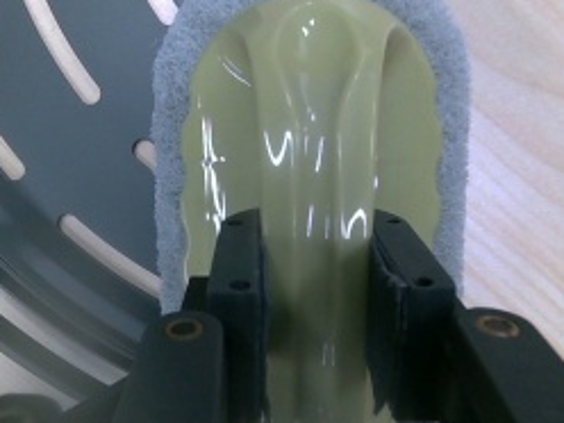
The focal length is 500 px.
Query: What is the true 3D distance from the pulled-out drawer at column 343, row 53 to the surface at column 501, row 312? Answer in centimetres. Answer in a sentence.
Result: I'd need a view that shows the pulled-out drawer, and this one doesn't.
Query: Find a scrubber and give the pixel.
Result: column 312, row 153
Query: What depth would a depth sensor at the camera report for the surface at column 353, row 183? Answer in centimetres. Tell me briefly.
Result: Maybe 9.1 centimeters.
